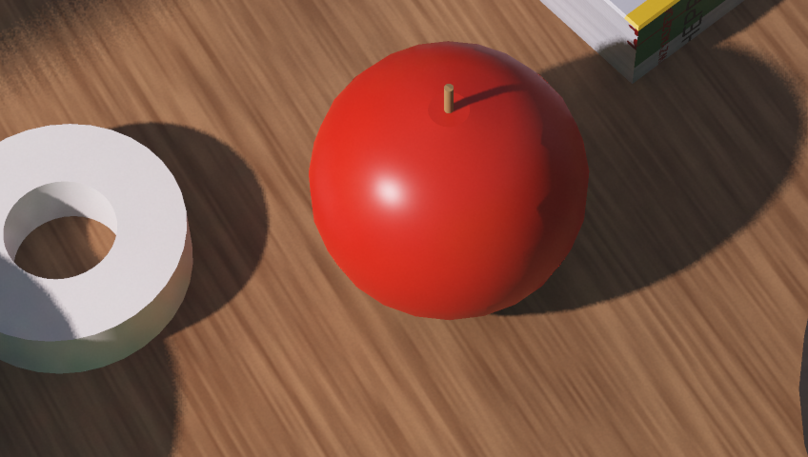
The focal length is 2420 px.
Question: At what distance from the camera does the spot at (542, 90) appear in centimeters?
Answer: Roughly 64.8 centimeters

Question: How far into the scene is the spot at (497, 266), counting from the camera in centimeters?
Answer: Roughly 63.5 centimeters

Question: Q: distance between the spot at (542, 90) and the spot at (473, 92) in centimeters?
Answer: Roughly 2.2 centimeters

